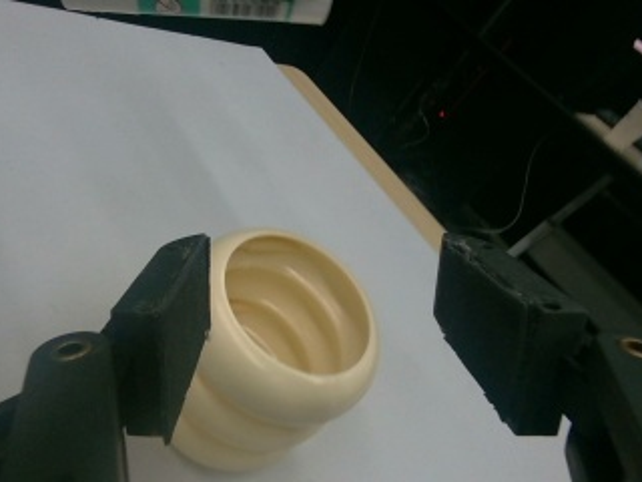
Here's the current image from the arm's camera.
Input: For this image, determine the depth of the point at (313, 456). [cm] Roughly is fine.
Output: 26 centimeters
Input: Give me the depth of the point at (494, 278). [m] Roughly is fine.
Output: 0.07 meters
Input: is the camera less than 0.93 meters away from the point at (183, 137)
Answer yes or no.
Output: Yes
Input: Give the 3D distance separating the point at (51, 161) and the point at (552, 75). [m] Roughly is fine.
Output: 1.46 meters
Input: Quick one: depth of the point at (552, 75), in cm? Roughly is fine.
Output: 137 centimeters
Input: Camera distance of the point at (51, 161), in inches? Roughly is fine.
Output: 12 inches
